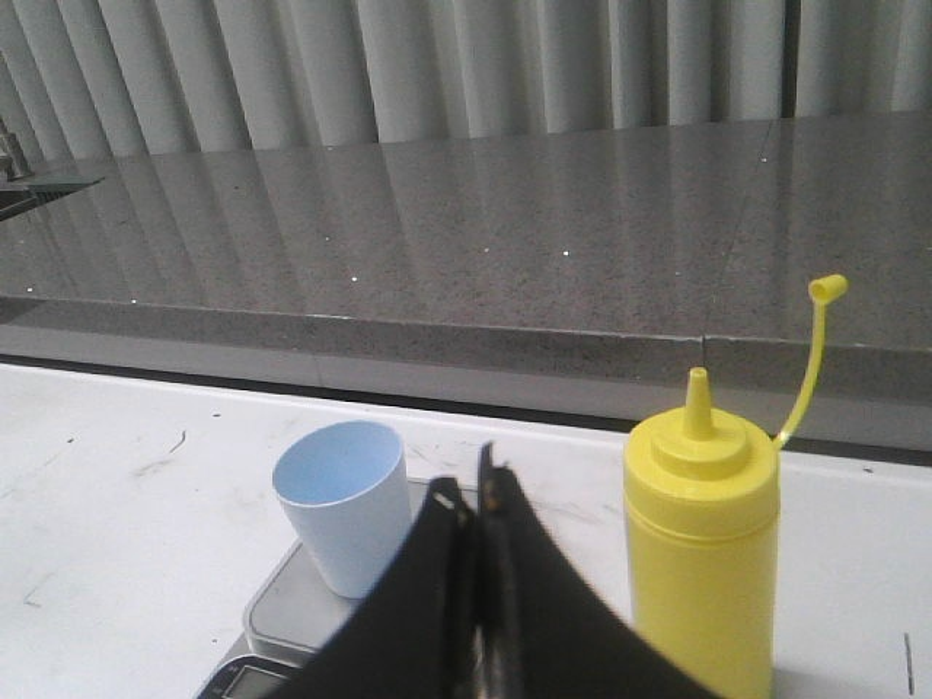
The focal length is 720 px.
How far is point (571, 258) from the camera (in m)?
0.68
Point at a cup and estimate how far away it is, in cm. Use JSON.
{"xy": [341, 481], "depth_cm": 43.6}
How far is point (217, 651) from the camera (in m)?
0.46
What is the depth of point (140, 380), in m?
0.81
